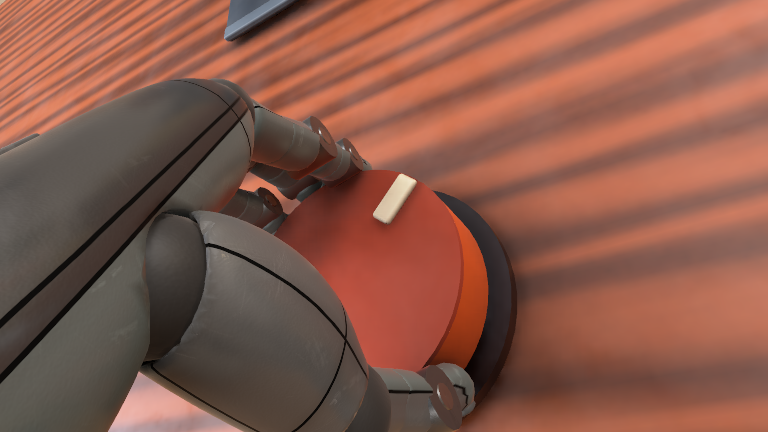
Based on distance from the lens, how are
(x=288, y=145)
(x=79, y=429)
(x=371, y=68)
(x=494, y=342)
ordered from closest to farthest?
(x=79, y=429), (x=288, y=145), (x=494, y=342), (x=371, y=68)

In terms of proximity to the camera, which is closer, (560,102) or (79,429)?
(79,429)

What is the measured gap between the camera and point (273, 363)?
0.090 metres

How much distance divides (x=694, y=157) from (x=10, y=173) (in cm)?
21.9

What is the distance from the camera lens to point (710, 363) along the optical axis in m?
0.166

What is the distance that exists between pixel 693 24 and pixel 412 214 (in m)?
0.156

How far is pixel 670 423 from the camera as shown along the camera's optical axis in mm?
165

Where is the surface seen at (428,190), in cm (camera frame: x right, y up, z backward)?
(1.8, 1.0, -20.0)

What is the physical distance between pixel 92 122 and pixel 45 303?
43mm

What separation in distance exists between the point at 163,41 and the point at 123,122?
498 mm

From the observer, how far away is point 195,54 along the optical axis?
0.471 m

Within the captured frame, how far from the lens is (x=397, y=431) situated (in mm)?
131

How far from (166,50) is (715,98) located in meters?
0.491

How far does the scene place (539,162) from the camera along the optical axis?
0.232 m

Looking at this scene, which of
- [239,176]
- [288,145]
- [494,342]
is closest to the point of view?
[239,176]

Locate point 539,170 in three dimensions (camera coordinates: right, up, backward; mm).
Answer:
(73, 21, -230)

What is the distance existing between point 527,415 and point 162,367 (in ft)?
0.487

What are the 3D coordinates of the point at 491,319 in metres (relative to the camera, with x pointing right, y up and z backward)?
(0.043, -0.042, -0.199)

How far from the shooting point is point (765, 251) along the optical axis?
0.564 feet

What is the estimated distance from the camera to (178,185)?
0.093 metres

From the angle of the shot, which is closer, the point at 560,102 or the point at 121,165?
the point at 121,165

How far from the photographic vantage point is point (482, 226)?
0.219 metres

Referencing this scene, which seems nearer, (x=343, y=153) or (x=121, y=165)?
(x=121, y=165)
